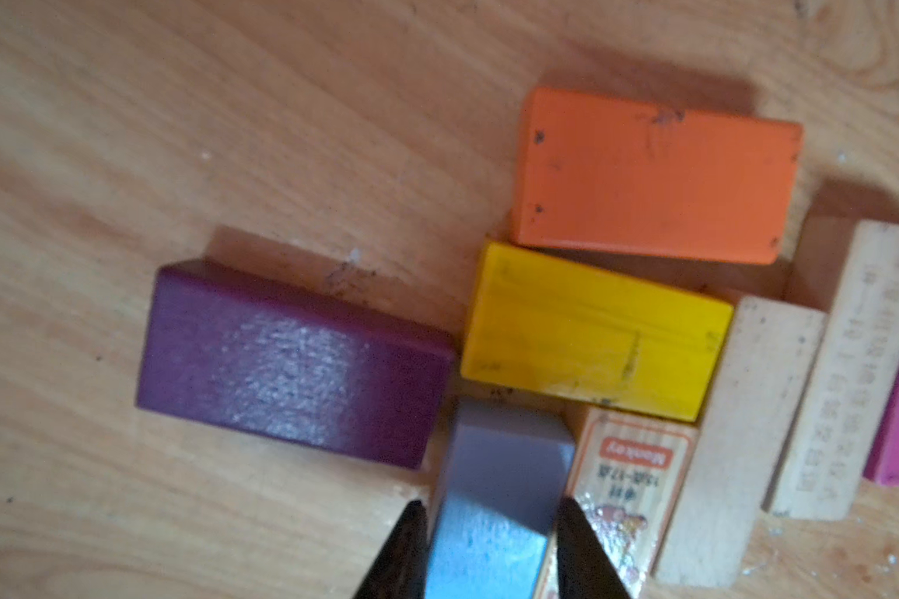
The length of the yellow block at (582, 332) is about 0.06 metres.
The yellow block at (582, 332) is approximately 0.03 metres in width.
